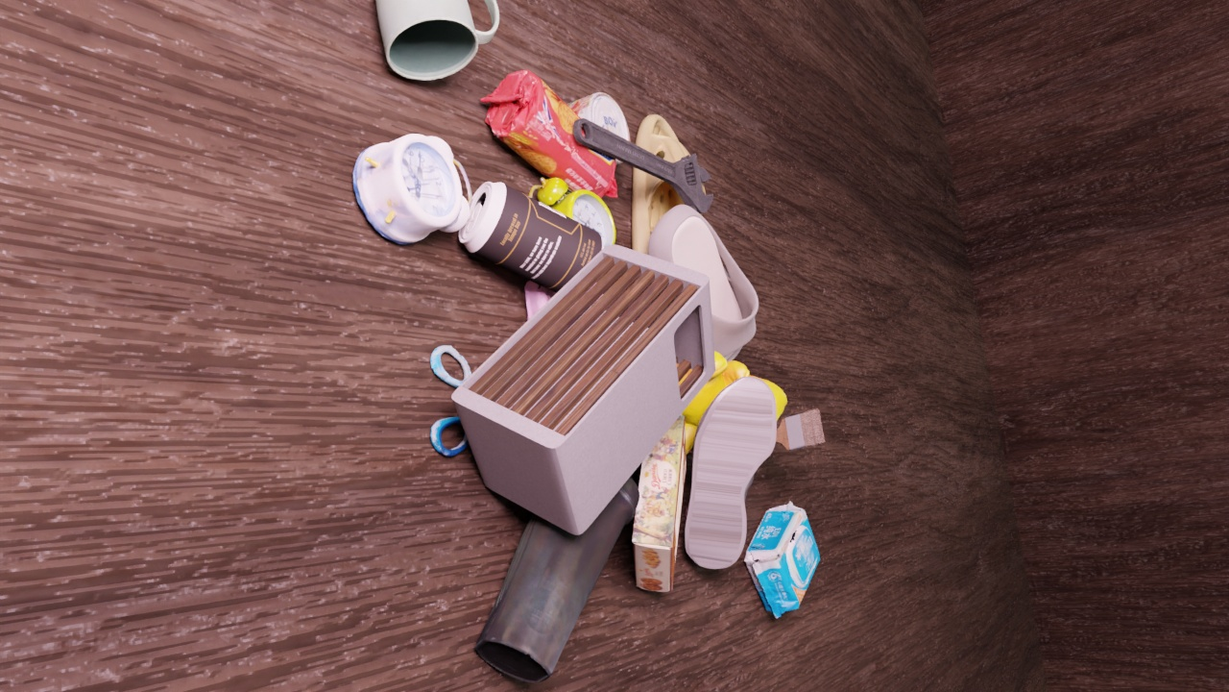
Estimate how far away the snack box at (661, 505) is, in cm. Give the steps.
Opposite edges: (679, 417), (659, 593)
Physical size parallel to the image plane ≈ 18.7 cm
Apparent size = √((679 - 659)² + (593 - 417)²) = 177 px
Focal length ≈ 880 px
Depth = focal length · physical size / apparent size = 880 · 18.7 / 177 = 93.0 cm
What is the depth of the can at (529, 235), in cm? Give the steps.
Opposite edges: (473, 195), (592, 258)
Physical size parallel to the image plane ≈ 12.9 cm
Apparent size = √((592 - 473)² + (258 - 195)²) = 135 px
Depth = focal length · physical size / apparent size = 880 · 12.9 / 135 = 84.1 cm
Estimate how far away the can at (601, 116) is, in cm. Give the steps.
Opposite edges: (570, 104), (629, 133)
Physical size parallel to the image plane ≈ 7.7 cm
Apparent size = √((629 - 570)² + (133 - 104)²) = 66 px
Depth = focal length · physical size / apparent size = 880 · 7.7 / 66 = 102.7 cm
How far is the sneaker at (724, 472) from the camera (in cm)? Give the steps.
Opposite edges: (756, 376), (699, 566)
Physical size parallel to the image plane ≈ 23.4 cm
Apparent size = √((756 - 699)² + (566 - 376)²) = 198 px
Depth = focal length · physical size / apparent size = 880 · 23.4 / 198 = 104.0 cm
